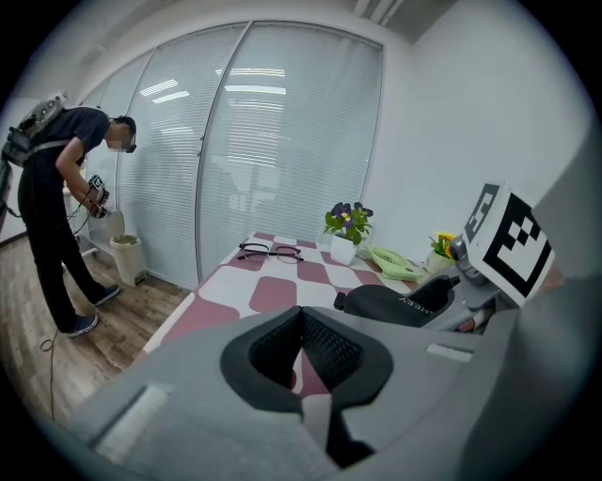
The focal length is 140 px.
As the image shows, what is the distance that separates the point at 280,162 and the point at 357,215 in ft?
2.136

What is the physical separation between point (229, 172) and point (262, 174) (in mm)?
210

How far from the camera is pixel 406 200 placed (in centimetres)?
75.2

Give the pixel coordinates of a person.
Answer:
[55, 215]

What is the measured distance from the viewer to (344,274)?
29.8 cm

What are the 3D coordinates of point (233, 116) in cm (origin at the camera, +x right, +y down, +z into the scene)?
(-41.5, -76.6, 66.1)

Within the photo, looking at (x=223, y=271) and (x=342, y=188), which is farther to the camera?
(x=342, y=188)

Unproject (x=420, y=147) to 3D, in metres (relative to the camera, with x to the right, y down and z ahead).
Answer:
(0.724, -0.557, 0.615)

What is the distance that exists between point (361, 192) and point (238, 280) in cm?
88.0

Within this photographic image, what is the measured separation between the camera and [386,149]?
0.735 meters

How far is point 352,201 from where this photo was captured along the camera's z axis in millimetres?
859

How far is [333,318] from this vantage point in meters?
0.082

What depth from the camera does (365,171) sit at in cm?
80.4

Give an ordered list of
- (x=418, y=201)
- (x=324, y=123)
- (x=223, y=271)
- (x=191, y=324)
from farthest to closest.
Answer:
(x=324, y=123), (x=418, y=201), (x=223, y=271), (x=191, y=324)

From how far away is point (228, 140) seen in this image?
70.8 cm

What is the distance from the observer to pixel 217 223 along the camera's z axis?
0.858 meters

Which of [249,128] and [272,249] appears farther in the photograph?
[249,128]

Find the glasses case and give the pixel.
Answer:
(396, 306)

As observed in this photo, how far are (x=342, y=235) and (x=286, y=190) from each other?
594mm
